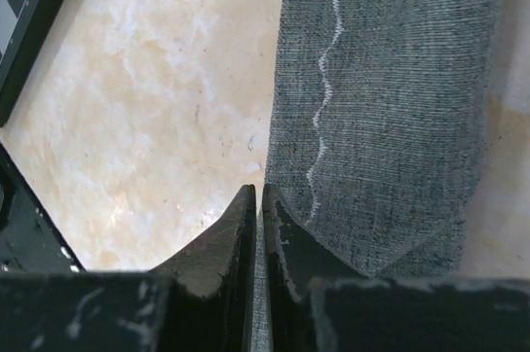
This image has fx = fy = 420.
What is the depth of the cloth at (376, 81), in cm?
15.5
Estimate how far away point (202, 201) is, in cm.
23.6
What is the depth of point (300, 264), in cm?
7.9
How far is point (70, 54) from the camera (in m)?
0.30
